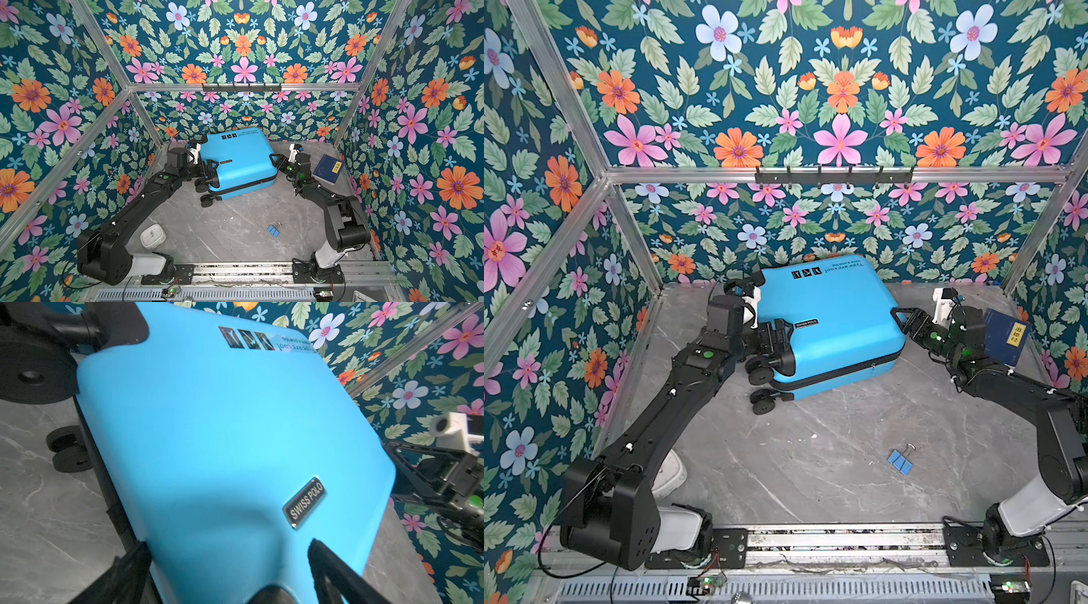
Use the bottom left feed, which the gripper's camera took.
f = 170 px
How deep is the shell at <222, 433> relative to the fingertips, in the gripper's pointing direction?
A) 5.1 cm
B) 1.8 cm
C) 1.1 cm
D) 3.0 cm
A
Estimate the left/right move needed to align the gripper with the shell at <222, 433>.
0.6 cm left
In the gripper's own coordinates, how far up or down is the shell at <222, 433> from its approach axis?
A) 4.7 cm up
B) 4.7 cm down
A
